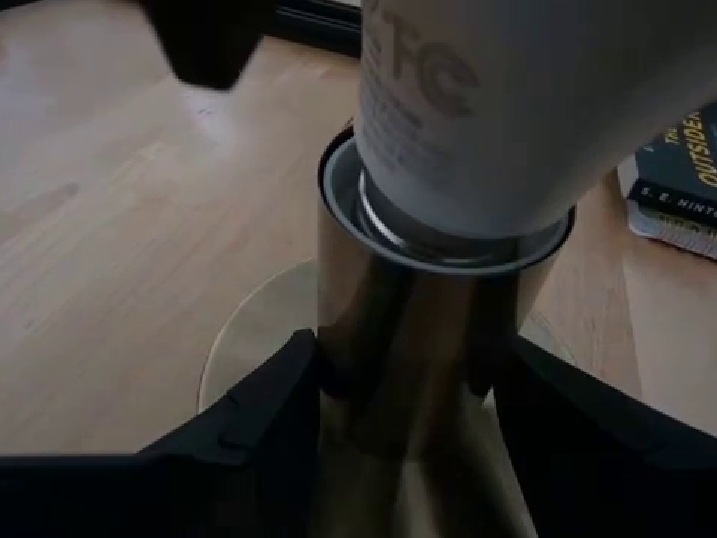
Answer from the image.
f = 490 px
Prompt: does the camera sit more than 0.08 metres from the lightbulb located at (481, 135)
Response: no

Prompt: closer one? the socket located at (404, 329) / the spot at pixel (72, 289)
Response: the socket located at (404, 329)

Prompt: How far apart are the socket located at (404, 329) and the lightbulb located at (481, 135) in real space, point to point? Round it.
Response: 0.04 metres

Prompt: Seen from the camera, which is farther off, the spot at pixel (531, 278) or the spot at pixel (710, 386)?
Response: the spot at pixel (710, 386)

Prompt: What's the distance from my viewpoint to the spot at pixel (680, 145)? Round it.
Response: 0.30 metres

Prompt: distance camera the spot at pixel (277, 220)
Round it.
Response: 0.24 metres

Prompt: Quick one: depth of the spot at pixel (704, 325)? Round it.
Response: 0.22 metres

